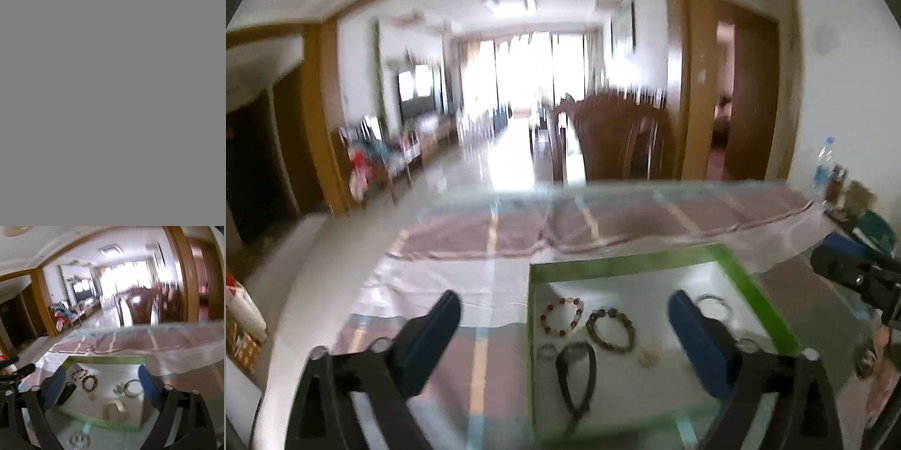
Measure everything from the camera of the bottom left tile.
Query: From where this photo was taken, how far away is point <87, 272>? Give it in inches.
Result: About 183.1 inches.
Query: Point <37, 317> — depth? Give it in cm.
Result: Looks like 303.3 centimeters.
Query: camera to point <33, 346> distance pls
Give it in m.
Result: It's about 2.765 meters away.
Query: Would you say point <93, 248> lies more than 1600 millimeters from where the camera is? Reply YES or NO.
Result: YES
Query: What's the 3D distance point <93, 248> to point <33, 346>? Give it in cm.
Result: I'd say 386.6 centimeters.
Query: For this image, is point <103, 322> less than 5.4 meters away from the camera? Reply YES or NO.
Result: YES
